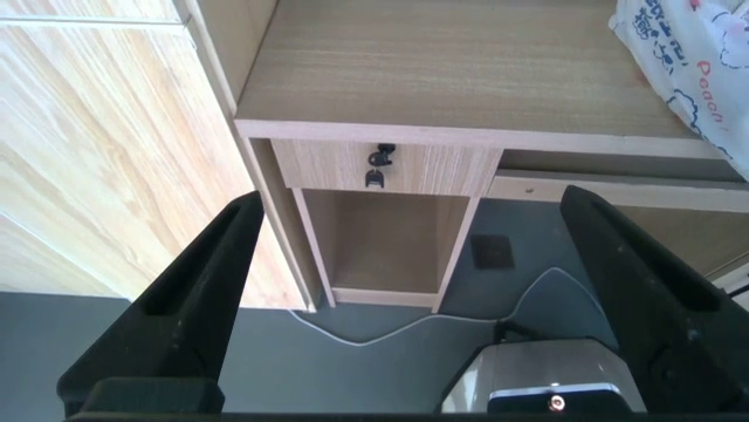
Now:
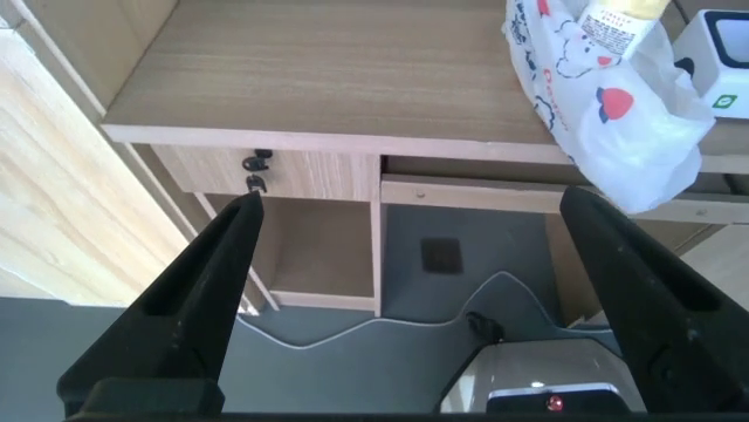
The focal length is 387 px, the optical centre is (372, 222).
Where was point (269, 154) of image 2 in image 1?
[392, 148]
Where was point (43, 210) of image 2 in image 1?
[141, 207]
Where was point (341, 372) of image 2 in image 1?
[403, 368]
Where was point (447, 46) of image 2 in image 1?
[559, 41]
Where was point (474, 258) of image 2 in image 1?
[526, 254]
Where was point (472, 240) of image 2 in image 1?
[522, 237]
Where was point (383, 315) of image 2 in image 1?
[440, 312]
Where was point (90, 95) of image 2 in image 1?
[227, 90]
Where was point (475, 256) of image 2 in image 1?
[527, 252]
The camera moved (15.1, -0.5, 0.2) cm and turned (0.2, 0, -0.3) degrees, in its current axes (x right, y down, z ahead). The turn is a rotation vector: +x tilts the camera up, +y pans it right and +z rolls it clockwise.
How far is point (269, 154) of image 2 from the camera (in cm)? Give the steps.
Same point in image 1: (392, 148)
Lens distortion: small
Corrected for the turn = (392, 148) rotated by (-0.2, 0, 0.3) degrees = (392, 150)
Disparity in x = 392 - 269 = 123 px
Pixels from centre = 392 - 372 = 20 px
Depth = (focal length * move right - pixels from centre * move ahead) / disparity = (387 * 15.1 - 20 * 0.2) / 123 = (5843.7 - 4) / 123 = 5839.7 / 123 = 47.5 cm
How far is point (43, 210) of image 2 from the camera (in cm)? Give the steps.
Same point in image 1: (141, 207)
Lens distortion: small
Corrected for the turn = (141, 207) rotated by (-0.2, 0, 0.3) degrees = (141, 207)
Disparity in x = 141 - 43 = 98 px
Pixels from centre = 141 - 372 = -231 px
Depth = (focal length * move right - pixels from centre * move ahead) / disparity = (387 * 15.1 - (-231) * 0.2) / 98 = (5843.7 - (-46.2)) / 98 = 5889.9 / 98 = 60.1 cm
